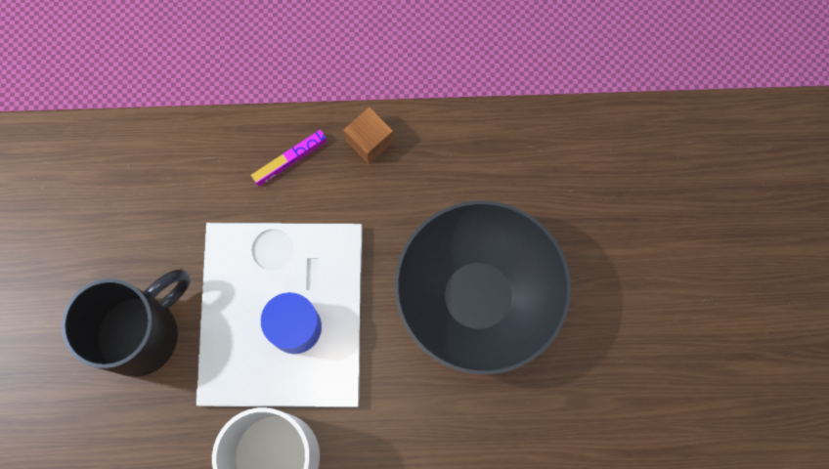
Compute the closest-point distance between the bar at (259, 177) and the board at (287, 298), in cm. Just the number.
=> 3.8
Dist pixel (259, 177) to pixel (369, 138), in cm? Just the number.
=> 10.7
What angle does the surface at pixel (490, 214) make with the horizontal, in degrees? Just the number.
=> 62
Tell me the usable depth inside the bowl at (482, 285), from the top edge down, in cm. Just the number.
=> 5.2
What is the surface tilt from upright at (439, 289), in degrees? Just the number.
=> 54
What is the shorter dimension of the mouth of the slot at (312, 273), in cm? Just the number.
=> 1.0
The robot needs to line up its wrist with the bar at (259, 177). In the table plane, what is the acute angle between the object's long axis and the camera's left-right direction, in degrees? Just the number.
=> 35
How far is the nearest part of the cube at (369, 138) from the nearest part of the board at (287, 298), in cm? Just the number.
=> 6.1
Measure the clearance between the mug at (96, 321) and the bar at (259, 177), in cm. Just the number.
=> 10.7
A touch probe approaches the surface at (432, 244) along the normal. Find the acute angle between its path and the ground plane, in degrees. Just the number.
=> 40
